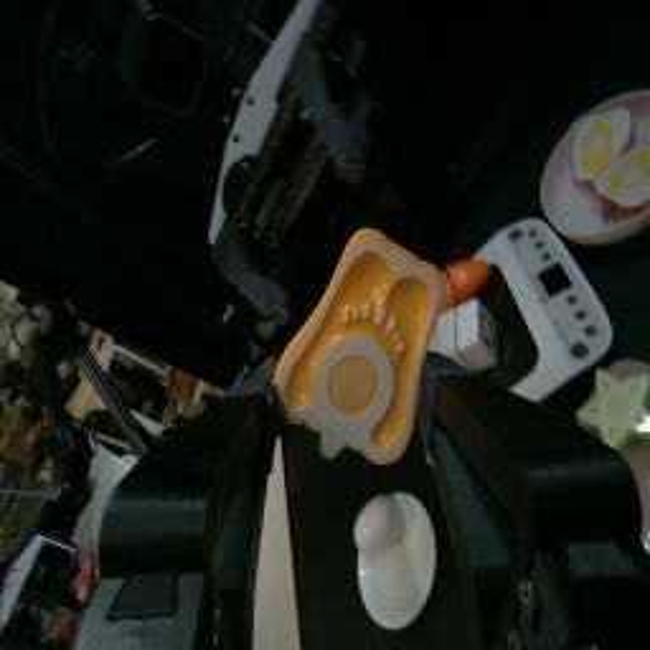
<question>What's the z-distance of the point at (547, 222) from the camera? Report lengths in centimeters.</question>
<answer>37cm</answer>
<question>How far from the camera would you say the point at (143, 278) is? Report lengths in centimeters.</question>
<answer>58cm</answer>
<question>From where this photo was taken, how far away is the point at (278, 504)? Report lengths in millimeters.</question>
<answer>538mm</answer>
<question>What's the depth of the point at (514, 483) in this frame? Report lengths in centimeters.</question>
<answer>8cm</answer>
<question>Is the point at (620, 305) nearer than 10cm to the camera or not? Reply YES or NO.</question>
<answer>NO</answer>
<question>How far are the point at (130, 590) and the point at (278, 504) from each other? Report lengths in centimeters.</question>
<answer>49cm</answer>
